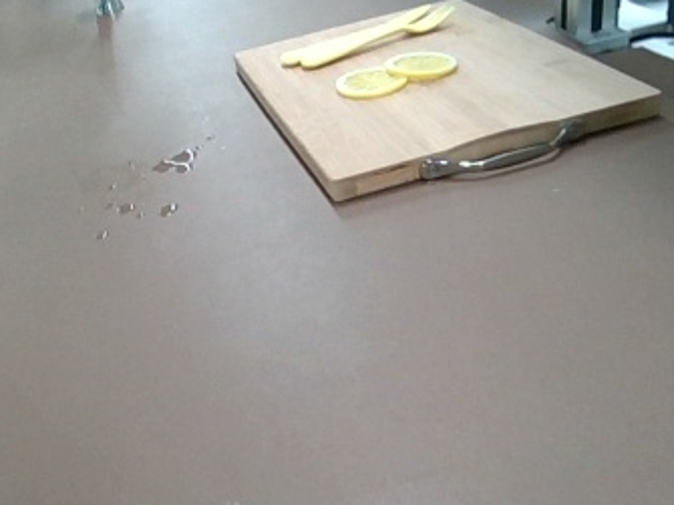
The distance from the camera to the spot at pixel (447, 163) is 519 mm.
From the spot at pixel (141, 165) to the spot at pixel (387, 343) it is 315 mm.
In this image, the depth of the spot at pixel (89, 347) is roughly 414 mm.
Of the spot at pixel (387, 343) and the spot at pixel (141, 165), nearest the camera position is the spot at pixel (387, 343).
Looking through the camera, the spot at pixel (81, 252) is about 508 mm away.
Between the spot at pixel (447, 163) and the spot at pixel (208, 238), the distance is 162 mm.
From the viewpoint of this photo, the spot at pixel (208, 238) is 499 mm away.
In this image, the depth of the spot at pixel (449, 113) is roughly 571 mm.
